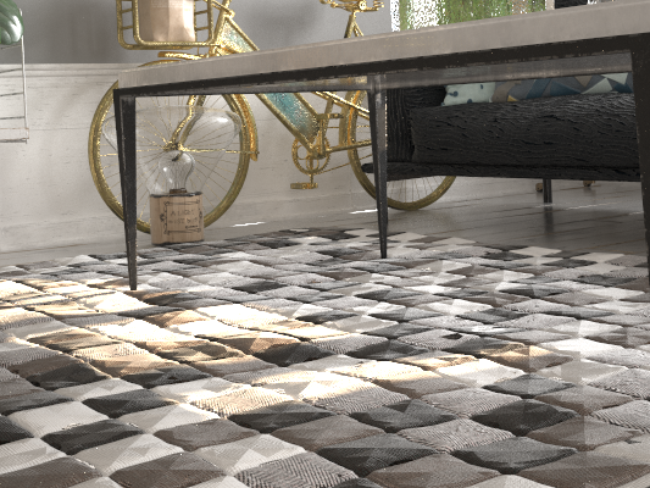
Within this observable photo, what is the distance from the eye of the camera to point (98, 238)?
145 inches

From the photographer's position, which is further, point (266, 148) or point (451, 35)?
point (266, 148)

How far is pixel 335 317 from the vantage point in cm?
199

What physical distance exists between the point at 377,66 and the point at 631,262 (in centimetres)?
113

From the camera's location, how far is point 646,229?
3.97 feet

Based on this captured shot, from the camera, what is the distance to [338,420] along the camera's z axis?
1.32m

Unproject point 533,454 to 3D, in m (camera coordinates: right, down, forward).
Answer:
(0.22, 0.22, 1.16)

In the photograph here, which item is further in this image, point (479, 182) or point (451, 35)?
point (479, 182)

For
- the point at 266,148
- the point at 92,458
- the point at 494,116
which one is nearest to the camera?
the point at 92,458

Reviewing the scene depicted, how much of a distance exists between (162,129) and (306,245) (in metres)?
0.55

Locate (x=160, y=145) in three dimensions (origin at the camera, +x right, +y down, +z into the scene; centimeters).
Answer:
(-49, -29, 320)

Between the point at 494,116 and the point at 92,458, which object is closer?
the point at 92,458

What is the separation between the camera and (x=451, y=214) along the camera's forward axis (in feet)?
13.1

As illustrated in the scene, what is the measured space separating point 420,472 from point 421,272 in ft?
4.57

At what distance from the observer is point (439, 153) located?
11.1ft

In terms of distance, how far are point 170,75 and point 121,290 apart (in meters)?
0.52

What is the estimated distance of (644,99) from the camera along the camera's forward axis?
1185 millimetres

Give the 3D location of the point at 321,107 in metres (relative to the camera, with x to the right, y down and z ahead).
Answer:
(-0.01, -0.53, 4.19)

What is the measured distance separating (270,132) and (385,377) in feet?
8.68

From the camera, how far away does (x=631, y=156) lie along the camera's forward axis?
2757 millimetres

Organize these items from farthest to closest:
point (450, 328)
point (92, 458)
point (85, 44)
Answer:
point (85, 44) > point (450, 328) > point (92, 458)

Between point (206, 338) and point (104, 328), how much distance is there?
235 mm

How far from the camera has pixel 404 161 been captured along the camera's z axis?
3630mm
